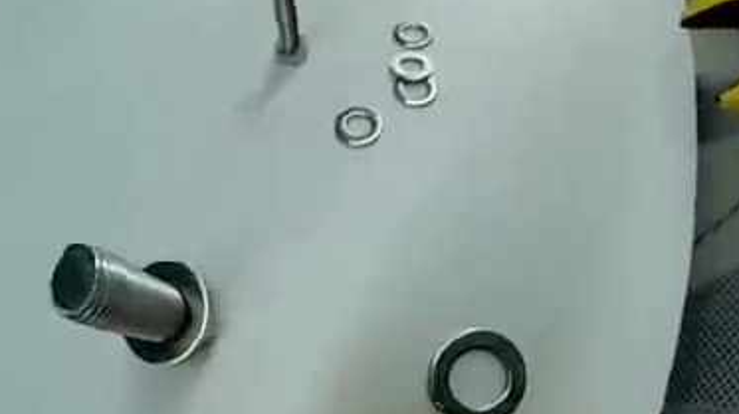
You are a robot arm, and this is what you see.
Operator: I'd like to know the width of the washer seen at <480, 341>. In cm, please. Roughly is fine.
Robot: About 4cm.
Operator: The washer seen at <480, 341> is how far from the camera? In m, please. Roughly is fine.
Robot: About 0.15m.
